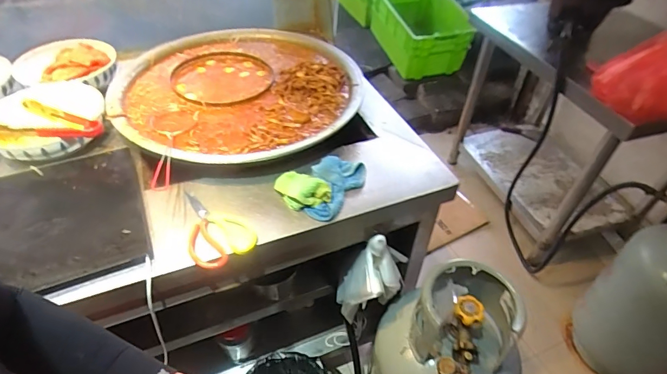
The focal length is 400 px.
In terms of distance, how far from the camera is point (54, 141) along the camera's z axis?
78.3 cm

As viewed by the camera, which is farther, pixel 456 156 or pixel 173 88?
pixel 456 156

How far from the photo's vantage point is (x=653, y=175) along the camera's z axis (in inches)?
62.87

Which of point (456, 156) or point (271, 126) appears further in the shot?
point (456, 156)

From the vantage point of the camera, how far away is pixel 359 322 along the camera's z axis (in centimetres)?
120.6

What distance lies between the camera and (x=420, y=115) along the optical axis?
2381mm

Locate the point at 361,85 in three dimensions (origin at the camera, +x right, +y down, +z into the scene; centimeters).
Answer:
(6.9, -25.1, 99.8)

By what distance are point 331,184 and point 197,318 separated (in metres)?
0.492

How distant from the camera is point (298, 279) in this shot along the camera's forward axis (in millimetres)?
994

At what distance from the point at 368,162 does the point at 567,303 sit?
3.750 feet

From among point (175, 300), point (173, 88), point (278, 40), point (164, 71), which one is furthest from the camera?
point (278, 40)

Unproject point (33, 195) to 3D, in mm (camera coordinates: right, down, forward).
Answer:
(-550, 16, 742)

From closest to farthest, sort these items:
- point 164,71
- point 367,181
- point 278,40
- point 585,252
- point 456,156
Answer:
point 367,181
point 164,71
point 278,40
point 585,252
point 456,156

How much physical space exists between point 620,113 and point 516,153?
0.742 m

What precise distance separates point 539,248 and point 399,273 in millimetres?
928

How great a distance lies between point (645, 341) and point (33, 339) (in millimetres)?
1497

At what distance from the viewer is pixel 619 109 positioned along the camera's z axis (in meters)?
1.124

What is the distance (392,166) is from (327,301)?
60.3 cm

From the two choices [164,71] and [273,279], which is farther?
[164,71]

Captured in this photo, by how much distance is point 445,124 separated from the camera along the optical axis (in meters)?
2.448

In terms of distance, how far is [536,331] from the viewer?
4.969 feet

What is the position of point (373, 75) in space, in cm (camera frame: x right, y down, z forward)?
(25.4, -70.4, 254.7)

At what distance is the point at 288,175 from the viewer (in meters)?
0.789
